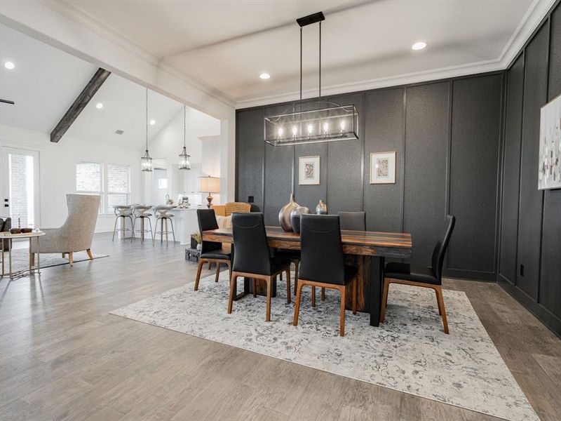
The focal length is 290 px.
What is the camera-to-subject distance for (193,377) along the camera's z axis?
1.77m

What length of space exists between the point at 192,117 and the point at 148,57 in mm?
5451

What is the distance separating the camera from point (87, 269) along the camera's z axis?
171 inches

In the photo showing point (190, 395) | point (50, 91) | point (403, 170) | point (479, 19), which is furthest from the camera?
point (50, 91)

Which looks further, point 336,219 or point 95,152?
point 95,152

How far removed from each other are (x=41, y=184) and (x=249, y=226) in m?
7.80

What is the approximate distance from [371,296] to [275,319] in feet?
2.92

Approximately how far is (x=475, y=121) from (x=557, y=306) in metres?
2.65

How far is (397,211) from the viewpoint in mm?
4510

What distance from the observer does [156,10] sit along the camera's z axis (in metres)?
2.92

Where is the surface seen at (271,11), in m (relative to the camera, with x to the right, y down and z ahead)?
(-0.09, -2.02, 2.93)

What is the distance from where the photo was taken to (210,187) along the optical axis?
629 centimetres

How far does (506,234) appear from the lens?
12.2 feet

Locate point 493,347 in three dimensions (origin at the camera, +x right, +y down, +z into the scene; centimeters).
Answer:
(158, 102, 217)

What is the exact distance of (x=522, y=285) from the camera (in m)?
3.15

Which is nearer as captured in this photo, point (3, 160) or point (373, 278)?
point (373, 278)

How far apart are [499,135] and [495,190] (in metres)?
0.74

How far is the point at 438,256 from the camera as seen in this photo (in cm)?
244

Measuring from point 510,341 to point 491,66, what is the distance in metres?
3.57

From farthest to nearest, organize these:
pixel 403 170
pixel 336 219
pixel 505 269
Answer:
pixel 403 170
pixel 505 269
pixel 336 219

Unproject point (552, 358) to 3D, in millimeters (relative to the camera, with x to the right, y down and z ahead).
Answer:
(1892, 1025, 2030)

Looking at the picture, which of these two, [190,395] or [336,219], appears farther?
[336,219]

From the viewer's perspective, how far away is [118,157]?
371 inches
